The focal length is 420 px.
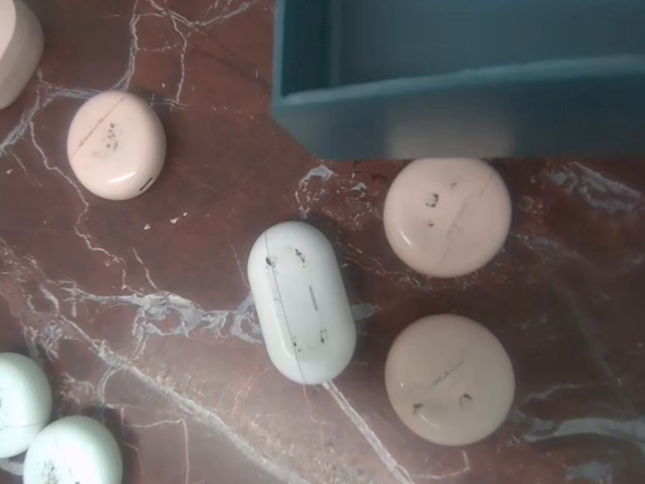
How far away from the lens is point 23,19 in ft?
0.678

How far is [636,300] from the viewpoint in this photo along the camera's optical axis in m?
0.186

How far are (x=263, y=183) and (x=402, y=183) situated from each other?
6.7 centimetres

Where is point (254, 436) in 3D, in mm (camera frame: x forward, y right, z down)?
(195, -33, 88)

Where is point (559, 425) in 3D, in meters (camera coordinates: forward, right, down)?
(0.184, 0.099, 0.073)

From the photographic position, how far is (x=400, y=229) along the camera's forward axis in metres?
0.178

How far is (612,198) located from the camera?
7.48 inches

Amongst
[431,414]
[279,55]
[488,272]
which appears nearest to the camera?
[279,55]

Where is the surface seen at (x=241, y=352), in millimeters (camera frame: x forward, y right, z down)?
(200, -40, 51)

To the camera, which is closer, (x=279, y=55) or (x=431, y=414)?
(x=279, y=55)

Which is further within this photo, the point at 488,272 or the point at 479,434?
the point at 488,272

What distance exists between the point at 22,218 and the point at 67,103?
0.212 ft

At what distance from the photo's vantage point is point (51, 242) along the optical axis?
215 mm

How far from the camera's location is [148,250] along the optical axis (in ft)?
0.685

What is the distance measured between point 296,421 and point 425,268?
0.293 ft

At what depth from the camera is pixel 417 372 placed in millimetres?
171

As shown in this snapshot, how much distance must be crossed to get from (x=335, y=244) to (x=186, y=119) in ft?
0.320

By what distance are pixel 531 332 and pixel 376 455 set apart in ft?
0.277

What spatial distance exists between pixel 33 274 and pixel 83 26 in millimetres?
130

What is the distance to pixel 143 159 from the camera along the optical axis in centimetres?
19.4

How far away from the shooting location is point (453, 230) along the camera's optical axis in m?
0.175

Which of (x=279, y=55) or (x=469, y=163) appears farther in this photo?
(x=469, y=163)

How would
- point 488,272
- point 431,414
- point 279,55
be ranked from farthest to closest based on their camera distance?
point 488,272, point 431,414, point 279,55
